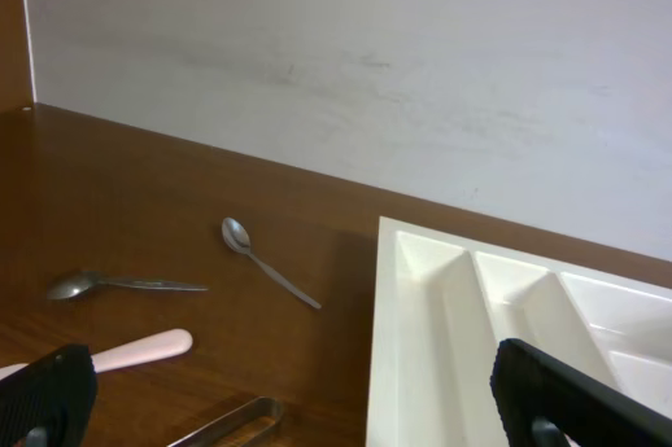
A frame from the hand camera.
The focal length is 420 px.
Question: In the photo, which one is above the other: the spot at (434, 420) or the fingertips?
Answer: the fingertips

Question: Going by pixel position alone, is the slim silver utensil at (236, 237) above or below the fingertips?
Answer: above

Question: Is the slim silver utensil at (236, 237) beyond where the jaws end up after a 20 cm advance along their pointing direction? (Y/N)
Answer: Y

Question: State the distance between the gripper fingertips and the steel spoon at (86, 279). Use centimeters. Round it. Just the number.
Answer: 30

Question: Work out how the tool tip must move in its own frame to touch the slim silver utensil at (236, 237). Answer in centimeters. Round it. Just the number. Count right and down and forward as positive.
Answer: (-6, 14, 31)

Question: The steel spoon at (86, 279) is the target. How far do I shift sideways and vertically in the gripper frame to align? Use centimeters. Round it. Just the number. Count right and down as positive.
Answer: (-17, 13)

